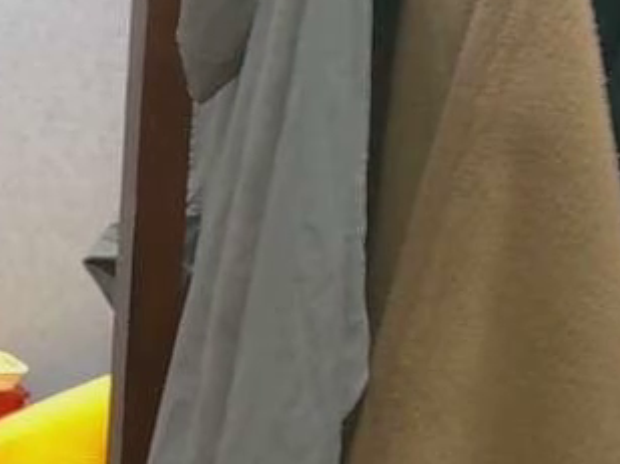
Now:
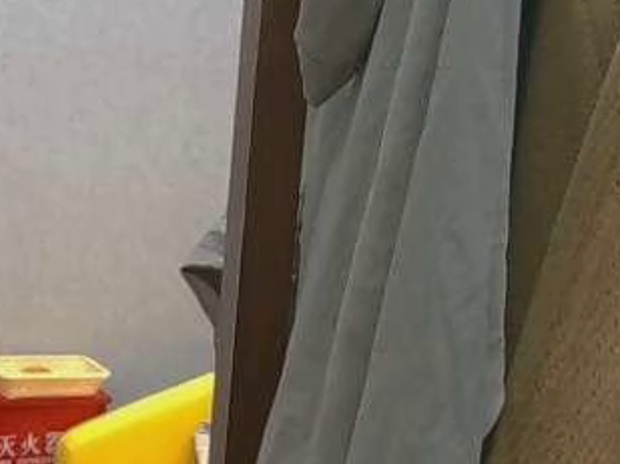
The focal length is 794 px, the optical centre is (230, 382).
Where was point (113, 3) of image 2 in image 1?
out of view
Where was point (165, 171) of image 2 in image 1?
[80, 164]
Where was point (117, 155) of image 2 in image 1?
[31, 148]
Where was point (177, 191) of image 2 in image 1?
[93, 184]
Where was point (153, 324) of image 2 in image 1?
[71, 318]
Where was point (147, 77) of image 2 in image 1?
[60, 69]
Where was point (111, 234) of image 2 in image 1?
[26, 227]
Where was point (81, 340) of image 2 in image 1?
out of view
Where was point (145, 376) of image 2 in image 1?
[64, 370]
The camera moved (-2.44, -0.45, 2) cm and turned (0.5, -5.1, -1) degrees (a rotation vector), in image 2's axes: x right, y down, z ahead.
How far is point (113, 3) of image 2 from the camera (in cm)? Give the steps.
Match in image 1: out of view, so can't triangulate
Depth by eye ~ 195.1 cm
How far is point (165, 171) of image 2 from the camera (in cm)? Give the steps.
Match in image 1: (80, 164)
Lens distortion: small
Corrected for the turn = (80, 164) rotated by (-0.5, 5.1, 1) degrees = (156, 172)
Disparity in x = 156 - 165 = -9 px, too small to triangulate
Depth by eye ~ 211.3 cm
